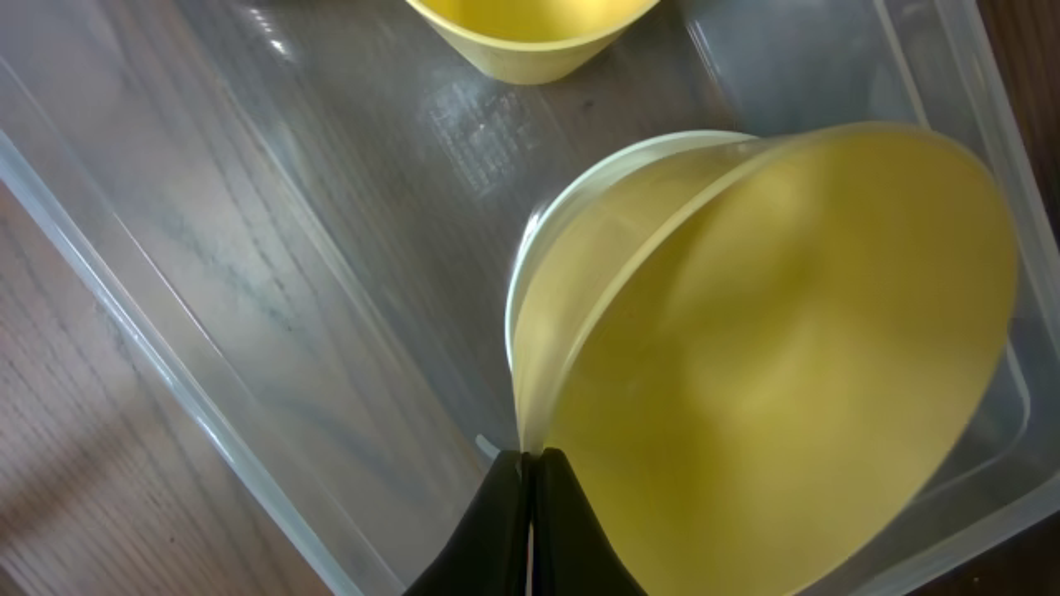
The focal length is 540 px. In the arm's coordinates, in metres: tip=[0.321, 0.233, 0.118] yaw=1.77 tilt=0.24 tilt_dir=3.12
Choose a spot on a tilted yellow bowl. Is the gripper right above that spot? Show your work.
Tilted yellow bowl: pixel (779, 365)
Where the gripper would land: (510, 323)
Error right in the picture ≈ 0.082 m
Error up in the picture ≈ 0.000 m
Picture right, in the arm's axes = (cos(yaw), sin(yaw)) = (cos(1.77), sin(1.77)) = (-0.198, 0.980)
Picture up, in the arm's axes = (-sin(yaw), cos(yaw)) = (-0.980, -0.198)
Move = error right · picture right + error up · picture up = 0.082 · (-0.198, 0.980) + 0.000 · (-0.980, -0.198) = (-0.016, 0.080) m
Goal = tip + move = (0.321, 0.233) + (-0.016, 0.080) = (0.305, 0.313) m
Distance to move = √((-0.016)² + 0.080²) = 0.082 m
Lined up (within 0.02 m)? 0.082 ≥ 0.02, so no
